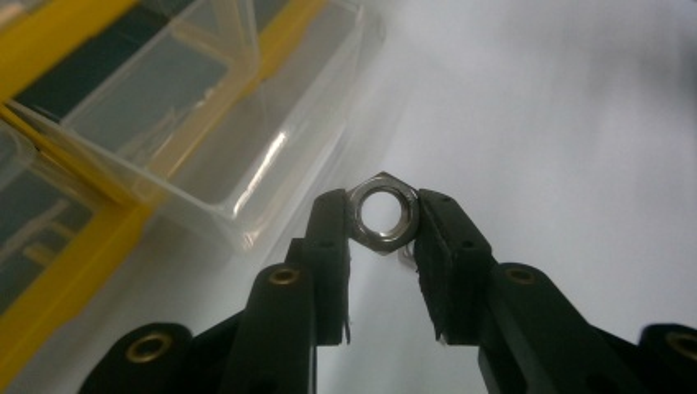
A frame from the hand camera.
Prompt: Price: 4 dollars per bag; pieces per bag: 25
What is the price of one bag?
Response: One bag costs 4 dollars.

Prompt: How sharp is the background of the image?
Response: Somewhat blurry

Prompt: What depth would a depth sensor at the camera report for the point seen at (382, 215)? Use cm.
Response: 23.4 cm

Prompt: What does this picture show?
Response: A black two-fingered gripper holds a metal hex nut above a white surface, with clear plastic bins in a yellow frame at the upper left.

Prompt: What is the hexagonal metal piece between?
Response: The two black gripper fingers

